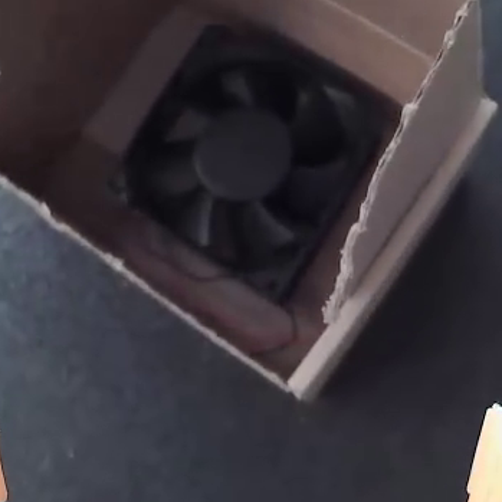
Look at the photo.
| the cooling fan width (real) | 9.4 cm |
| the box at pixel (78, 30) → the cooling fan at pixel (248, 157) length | 9.4 cm |
